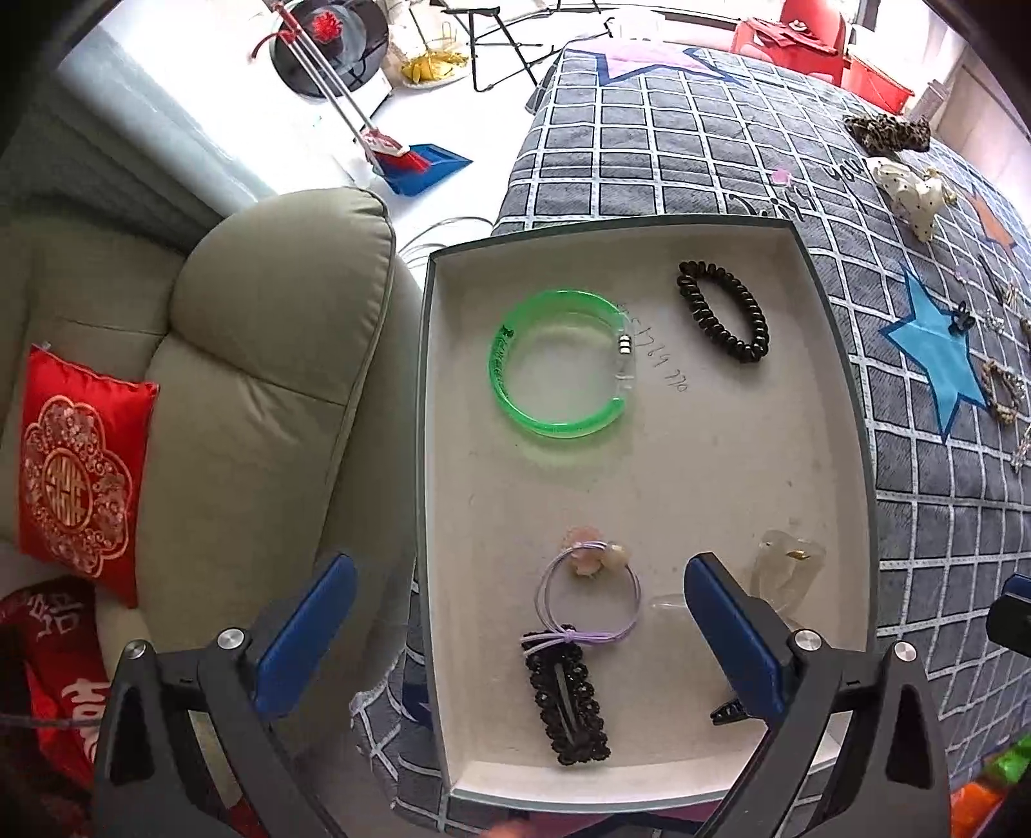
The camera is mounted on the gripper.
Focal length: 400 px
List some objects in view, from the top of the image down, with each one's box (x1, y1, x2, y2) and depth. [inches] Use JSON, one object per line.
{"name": "blue dustpan", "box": [378, 144, 472, 197], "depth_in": 37.7}
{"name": "shallow white box", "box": [419, 215, 876, 812], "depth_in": 6.9}
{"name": "black beaded bracelet", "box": [677, 260, 769, 364], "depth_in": 7.5}
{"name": "green bracelet", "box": [488, 289, 635, 438], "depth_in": 8.0}
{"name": "clear plastic hair clip", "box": [648, 530, 826, 625], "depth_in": 6.2}
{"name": "purple hair tie", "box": [522, 541, 642, 658], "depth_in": 6.6}
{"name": "black beaded hair clip", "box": [522, 632, 611, 766], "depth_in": 6.2}

